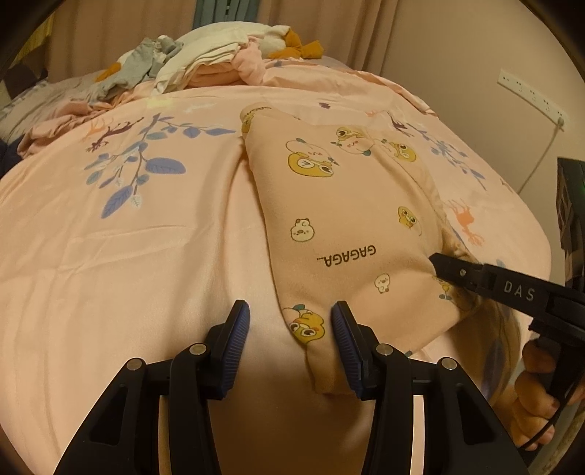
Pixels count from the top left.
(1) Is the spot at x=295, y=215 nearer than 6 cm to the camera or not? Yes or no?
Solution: No
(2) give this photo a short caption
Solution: black grippers working with fabric on a bed
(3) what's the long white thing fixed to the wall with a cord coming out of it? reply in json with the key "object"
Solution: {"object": "power strip"}
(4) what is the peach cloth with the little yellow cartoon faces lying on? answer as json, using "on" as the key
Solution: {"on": "bed"}
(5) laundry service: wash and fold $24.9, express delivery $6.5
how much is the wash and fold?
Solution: the wash and fold costs $24.9.
